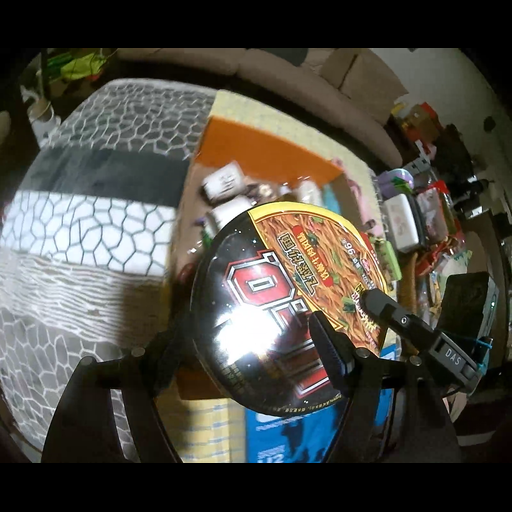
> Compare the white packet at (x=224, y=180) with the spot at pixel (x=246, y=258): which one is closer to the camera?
The spot at pixel (x=246, y=258) is nearer the lens.
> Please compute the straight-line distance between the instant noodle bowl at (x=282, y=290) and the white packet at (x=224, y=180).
Somewhere around 16.9 cm.
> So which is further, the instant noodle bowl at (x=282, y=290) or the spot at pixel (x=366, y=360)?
The instant noodle bowl at (x=282, y=290) is more distant.
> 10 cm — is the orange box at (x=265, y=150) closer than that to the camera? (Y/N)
N
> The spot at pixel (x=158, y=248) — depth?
That's 22.8 cm.
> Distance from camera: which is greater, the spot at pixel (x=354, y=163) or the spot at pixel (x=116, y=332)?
The spot at pixel (x=354, y=163), it's more distant.
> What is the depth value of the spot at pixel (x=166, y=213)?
Estimated at 24.2 cm.
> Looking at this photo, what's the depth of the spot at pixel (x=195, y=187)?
The spot at pixel (x=195, y=187) sits about 26.1 cm away.
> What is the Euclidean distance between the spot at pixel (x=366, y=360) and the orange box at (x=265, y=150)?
The distance is about 27.8 cm.
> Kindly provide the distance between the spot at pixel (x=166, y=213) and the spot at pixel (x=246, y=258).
It comes to 17.3 cm.
